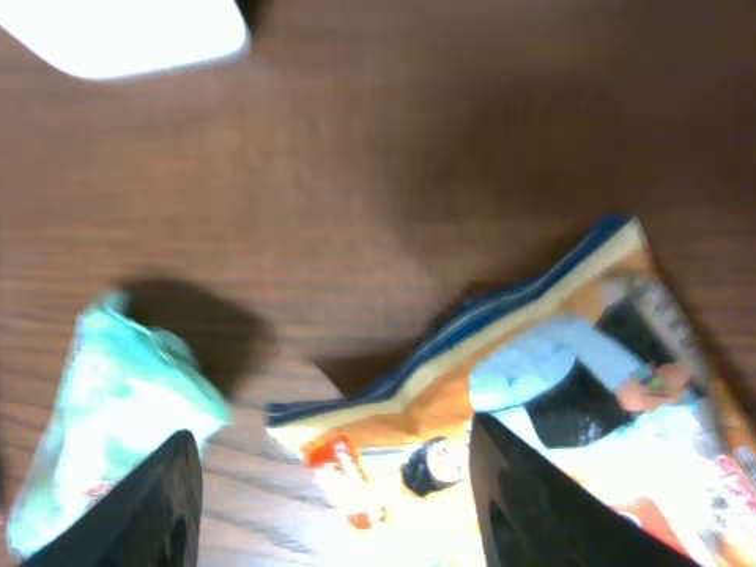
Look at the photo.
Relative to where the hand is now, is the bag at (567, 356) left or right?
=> right
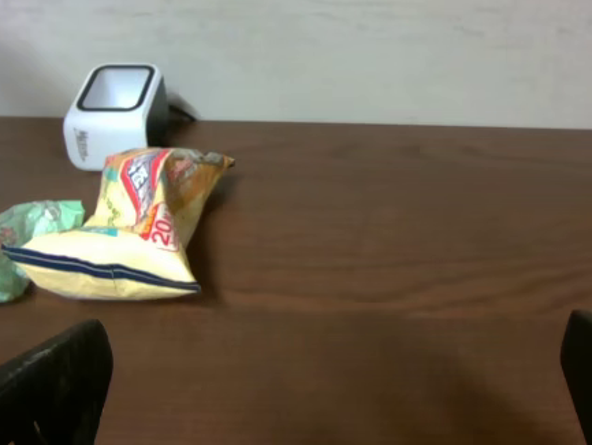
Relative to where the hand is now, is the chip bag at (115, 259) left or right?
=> left
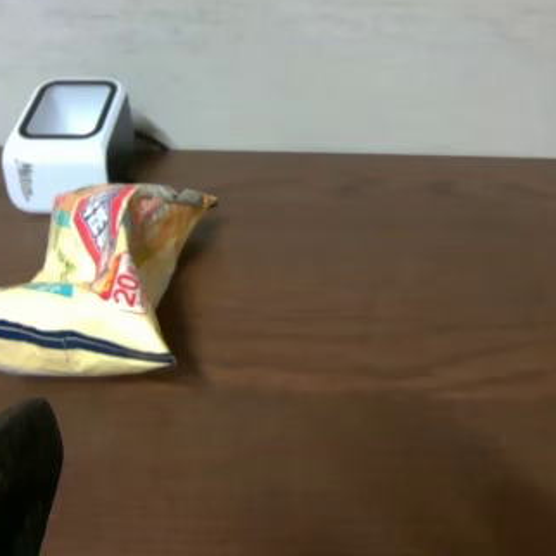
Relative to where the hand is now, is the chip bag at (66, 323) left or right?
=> left
